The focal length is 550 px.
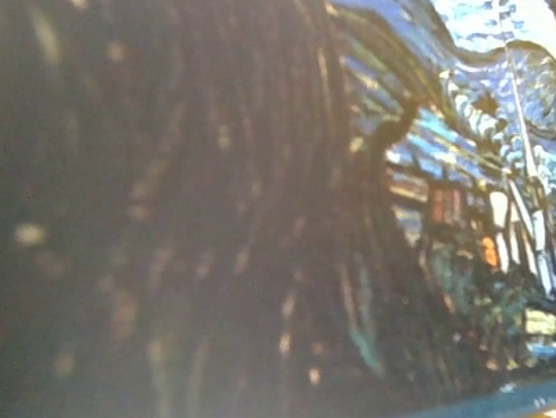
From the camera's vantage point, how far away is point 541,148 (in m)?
0.07

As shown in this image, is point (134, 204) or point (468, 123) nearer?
point (134, 204)

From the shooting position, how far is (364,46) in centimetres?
4.6

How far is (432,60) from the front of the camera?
0.05 m

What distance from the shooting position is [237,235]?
3.4 cm

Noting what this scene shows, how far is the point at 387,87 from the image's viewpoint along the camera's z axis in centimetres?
4.6

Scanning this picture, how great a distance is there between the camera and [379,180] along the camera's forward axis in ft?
0.14

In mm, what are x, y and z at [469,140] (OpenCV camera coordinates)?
(19, -7, 53)

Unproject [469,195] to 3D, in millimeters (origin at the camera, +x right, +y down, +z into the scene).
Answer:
(18, -1, 51)

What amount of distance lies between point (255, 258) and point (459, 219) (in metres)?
0.02

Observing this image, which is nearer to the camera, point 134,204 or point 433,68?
point 134,204

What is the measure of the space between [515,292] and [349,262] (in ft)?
0.08

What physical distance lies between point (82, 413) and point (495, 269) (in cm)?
3.9

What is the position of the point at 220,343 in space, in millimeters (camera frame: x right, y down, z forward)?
(-3, 8, 32)

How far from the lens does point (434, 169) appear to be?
48 millimetres

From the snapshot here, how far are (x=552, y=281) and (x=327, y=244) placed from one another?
34 mm

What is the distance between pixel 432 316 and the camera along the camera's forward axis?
4.4 centimetres

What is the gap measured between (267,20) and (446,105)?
0.070ft

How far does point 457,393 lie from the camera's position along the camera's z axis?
0.144ft
